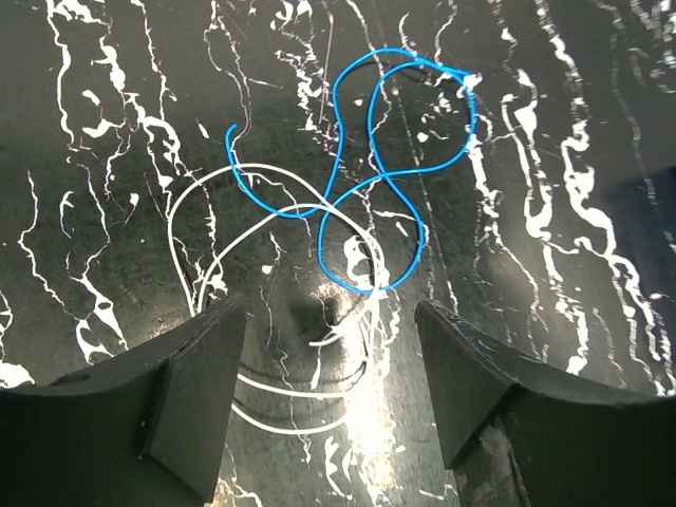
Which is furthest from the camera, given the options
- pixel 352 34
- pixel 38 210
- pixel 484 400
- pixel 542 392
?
pixel 352 34

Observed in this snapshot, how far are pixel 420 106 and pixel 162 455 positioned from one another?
10.33 inches

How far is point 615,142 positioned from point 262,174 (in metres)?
0.257

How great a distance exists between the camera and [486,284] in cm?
27.7

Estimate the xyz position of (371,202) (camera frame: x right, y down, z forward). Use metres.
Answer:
(0.021, -0.036, 0.269)

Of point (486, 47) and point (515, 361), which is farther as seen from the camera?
point (486, 47)

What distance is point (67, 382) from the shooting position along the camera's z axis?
0.228 ft

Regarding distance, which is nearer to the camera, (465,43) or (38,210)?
(38,210)

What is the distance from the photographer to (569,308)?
0.933 ft

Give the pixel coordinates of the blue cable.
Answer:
(340, 134)

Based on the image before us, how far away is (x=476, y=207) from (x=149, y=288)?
21.7 centimetres

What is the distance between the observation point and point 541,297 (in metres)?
0.282

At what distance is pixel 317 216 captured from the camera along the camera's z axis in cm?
26.3

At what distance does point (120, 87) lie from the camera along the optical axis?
252 millimetres

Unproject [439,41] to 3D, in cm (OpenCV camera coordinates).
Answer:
(7.0, -15.1, 28.6)

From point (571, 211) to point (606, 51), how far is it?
5.04 inches

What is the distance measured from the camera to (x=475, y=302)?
0.275m

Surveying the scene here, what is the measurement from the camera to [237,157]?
259 mm
